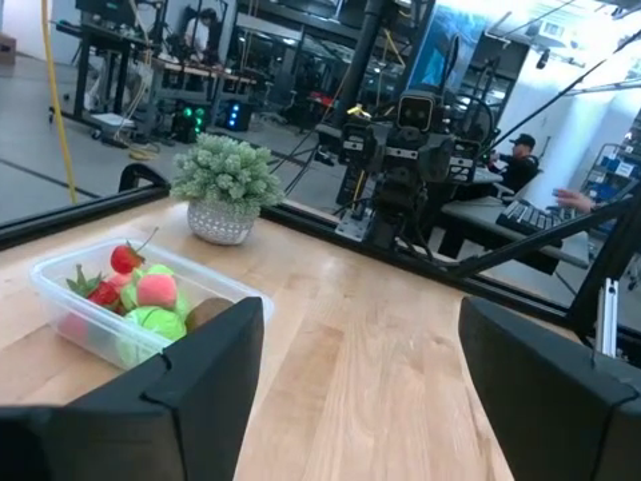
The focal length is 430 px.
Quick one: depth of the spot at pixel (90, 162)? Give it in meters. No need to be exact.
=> 3.10 meters.
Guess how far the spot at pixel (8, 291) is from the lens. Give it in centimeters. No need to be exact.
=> 37 centimeters.
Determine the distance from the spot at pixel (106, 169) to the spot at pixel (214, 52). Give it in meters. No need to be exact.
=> 1.47 meters.
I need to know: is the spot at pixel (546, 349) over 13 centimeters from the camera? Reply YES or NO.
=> NO.
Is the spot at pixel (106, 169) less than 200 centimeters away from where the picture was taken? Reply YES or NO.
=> NO.
